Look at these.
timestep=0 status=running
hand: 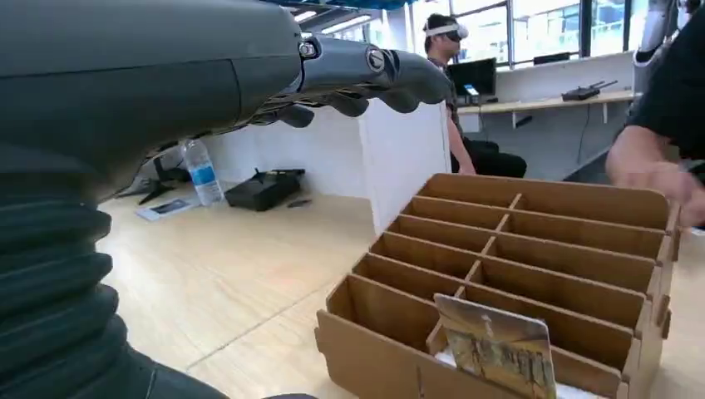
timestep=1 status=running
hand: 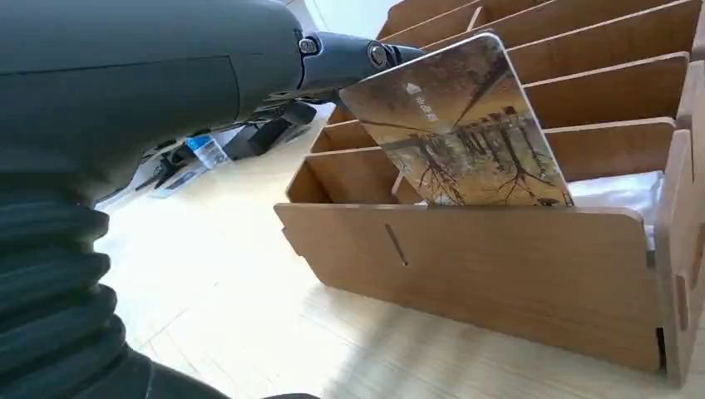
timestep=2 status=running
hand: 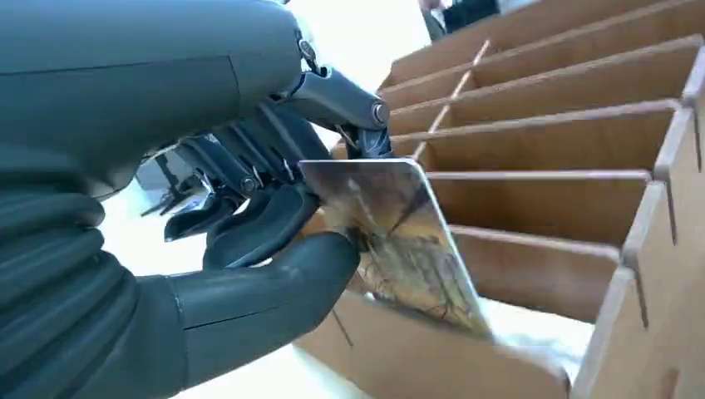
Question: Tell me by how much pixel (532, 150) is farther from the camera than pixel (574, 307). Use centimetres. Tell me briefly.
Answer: Around 3.6 cm, I think.

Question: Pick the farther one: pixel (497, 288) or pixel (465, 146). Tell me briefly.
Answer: Pixel (465, 146) sits farther back.

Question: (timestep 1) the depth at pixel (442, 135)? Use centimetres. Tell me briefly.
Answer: I'd estimate 10.7 cm.

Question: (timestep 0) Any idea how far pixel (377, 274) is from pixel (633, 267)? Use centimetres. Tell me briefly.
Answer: About 18.1 cm.

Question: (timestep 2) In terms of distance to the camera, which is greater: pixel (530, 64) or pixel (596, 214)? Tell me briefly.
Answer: Pixel (530, 64) is the farther one.

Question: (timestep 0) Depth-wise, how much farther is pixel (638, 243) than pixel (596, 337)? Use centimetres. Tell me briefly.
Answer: Around 3.3 cm deeper.

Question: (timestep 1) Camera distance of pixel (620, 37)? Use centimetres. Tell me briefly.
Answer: The depth is 13.1 cm.

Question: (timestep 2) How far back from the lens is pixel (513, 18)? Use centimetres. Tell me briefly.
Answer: Approximately 21.3 cm.

